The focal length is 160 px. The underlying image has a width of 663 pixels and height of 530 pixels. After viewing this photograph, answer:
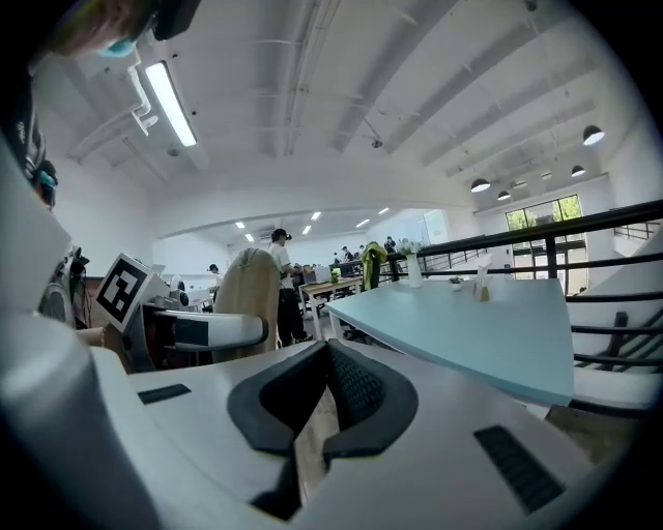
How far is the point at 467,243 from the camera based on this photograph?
87.7 cm

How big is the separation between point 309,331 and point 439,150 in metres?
5.506

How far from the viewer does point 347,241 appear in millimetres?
5567

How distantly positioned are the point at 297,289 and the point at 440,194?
17.232 ft

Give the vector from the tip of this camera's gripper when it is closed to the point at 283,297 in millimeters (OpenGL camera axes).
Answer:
(-664, -450, -2055)

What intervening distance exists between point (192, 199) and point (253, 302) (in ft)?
11.211

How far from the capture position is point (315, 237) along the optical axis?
548.4 cm

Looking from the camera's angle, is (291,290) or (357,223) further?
(357,223)

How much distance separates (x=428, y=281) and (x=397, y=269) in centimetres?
58.7

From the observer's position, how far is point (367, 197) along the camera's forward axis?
11.085 feet

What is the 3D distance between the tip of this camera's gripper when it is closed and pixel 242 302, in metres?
0.090

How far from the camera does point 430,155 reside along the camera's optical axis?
359.2 cm

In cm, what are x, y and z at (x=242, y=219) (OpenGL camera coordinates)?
(-156.3, 76.3, -254.6)

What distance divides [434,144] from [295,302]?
5140 millimetres

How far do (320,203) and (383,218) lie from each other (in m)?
3.354

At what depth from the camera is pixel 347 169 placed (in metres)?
3.284

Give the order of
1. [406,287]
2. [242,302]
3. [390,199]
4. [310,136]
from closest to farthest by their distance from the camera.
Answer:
[242,302], [406,287], [310,136], [390,199]

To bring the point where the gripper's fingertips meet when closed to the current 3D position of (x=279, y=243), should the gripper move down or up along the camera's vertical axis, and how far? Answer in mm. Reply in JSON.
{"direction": "up", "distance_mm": 338}

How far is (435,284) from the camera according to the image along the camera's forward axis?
97.5 centimetres

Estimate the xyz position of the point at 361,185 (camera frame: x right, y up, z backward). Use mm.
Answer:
(707, 1766, -3354)

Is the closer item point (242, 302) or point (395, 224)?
point (242, 302)

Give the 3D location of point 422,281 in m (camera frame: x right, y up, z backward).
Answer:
(0.661, -0.134, -1.030)

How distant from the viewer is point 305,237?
17.576 feet

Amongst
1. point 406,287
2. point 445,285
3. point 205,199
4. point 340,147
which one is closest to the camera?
point 445,285

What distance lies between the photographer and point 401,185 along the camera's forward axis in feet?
12.383

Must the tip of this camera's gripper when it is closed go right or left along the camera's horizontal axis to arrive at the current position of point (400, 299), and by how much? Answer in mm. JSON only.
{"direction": "right", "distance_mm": 420}

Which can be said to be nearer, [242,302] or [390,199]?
[242,302]
